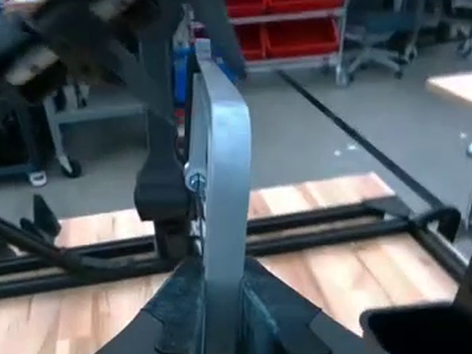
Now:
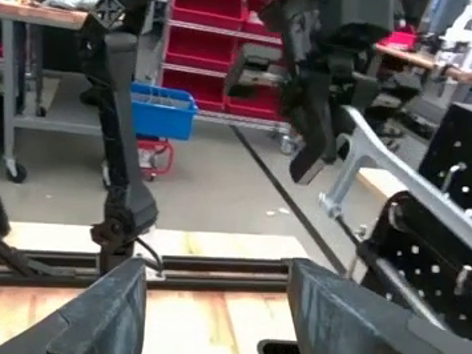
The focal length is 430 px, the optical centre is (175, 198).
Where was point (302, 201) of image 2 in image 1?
[369, 133]
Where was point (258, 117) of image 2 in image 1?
[304, 55]
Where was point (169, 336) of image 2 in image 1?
hidden
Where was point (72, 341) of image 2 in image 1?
on the gripper
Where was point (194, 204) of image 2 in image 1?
[254, 161]
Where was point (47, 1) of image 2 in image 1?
out of view
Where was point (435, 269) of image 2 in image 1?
out of view
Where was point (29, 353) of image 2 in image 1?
on the gripper
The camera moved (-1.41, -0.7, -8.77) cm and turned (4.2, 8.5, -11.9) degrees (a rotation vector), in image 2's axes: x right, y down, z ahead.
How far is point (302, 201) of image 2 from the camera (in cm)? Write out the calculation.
Same point in image 1: (369, 133)
Lens distortion: small
Corrected for the turn = (369, 133) rotated by (-4.2, -8.5, 11.9) degrees = (302, 200)
Shift in y = 200 − 201 = -1 px, too small to triangulate
Depth by eye ≈ 295.1 cm
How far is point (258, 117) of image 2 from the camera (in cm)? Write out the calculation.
Same point in image 1: (304, 55)
Lens distortion: small
Corrected for the turn = (304, 55) rotated by (-4.2, -8.5, 11.9) degrees = (257, 115)
Shift in y = 115 − 117 = -2 px, too small to triangulate
Depth by eye ≈ 370.2 cm
